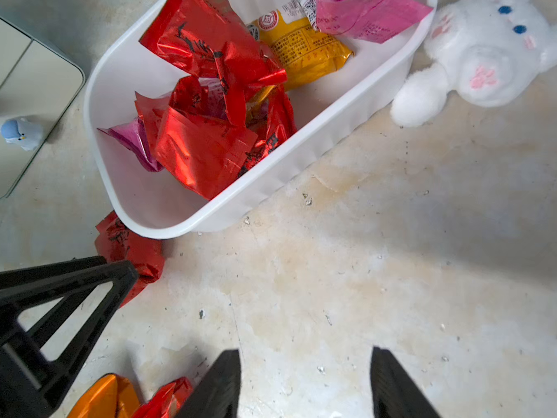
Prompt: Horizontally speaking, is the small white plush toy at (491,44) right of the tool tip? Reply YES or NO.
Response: YES.

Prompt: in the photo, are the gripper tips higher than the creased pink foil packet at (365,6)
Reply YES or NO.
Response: NO.

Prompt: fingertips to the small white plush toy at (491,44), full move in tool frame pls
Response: Right by 11.8 cm; up by 9.6 cm; forward by 12.8 cm.

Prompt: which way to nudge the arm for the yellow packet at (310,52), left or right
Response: Right.

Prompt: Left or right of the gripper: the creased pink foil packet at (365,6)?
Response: Right.

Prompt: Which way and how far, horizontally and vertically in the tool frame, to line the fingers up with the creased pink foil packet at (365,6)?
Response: Right by 3.6 cm; up by 11.1 cm.

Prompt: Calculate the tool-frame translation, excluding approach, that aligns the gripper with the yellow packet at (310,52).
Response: Right by 1.0 cm; up by 9.2 cm.

